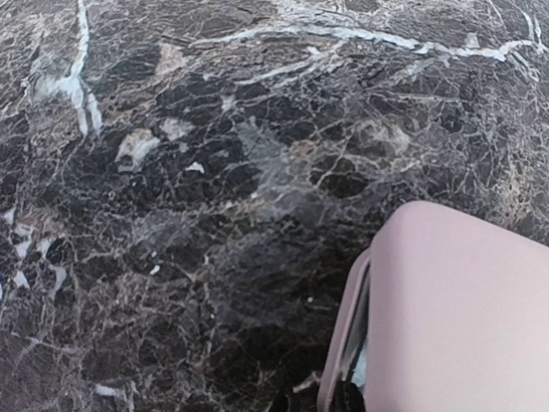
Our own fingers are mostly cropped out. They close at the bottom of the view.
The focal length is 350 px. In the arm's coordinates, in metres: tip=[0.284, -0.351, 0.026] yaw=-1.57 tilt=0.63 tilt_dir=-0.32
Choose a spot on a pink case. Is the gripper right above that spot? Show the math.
Pink case: pixel (505, 342)
Where the gripper would land: (309, 385)
Gap right in the picture ≈ 0.039 m
Gap up in the picture ≈ 0.019 m
Picture right, in the arm's axes = (cos(yaw), sin(yaw)) = (cos(-1.57), sin(-1.57)) = (0.001, -1.000)
Picture up, in the arm's axes = (-sin(yaw), cos(yaw)) = (1.000, 0.001)
Move = gap right × picture right + gap up × picture up = 0.039 × (0.001, -1.000) + 0.019 × (1.000, 0.001) = (0.019, -0.039) m
Goal = tip + move = (0.284, -0.351) + (0.019, -0.039) = (0.303, -0.390) m
Length of the move = √(0.019² + (-0.039)²) = 0.043 m
Lined up (within 0.02 m)? 0.043 ≥ 0.02, so no
